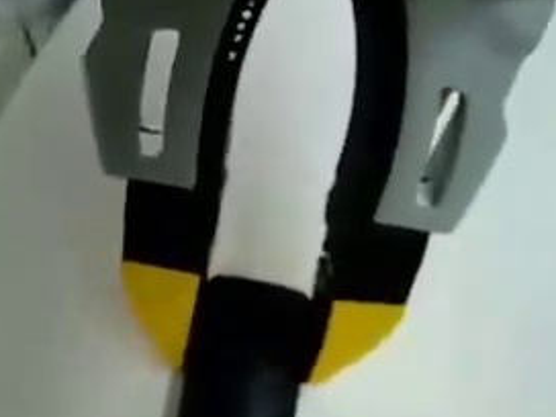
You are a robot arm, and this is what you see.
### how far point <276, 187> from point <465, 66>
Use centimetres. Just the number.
10.3

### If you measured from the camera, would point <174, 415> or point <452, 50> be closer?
point <452, 50>

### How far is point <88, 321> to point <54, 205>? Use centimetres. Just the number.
4.9

